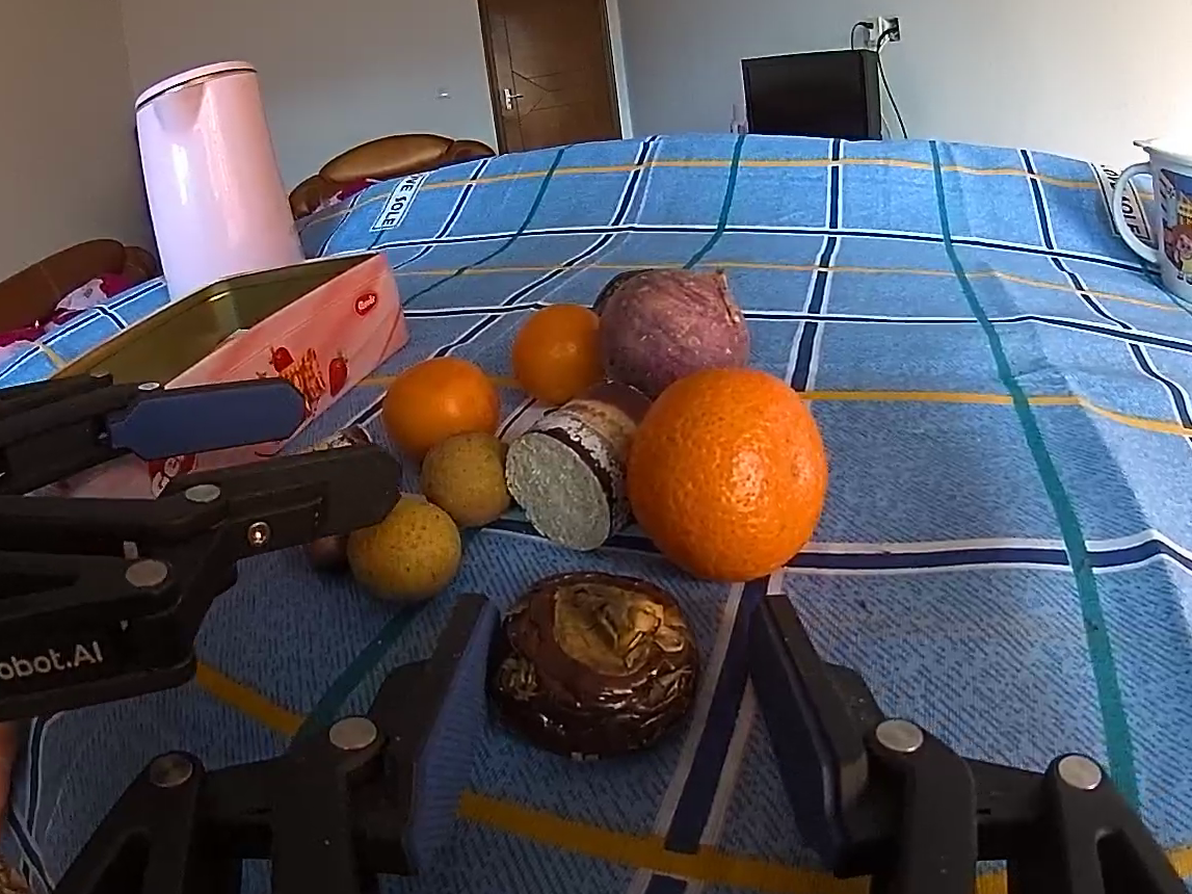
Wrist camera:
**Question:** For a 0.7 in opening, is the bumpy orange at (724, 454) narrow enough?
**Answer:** No.

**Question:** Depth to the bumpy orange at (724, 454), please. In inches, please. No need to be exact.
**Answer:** 5

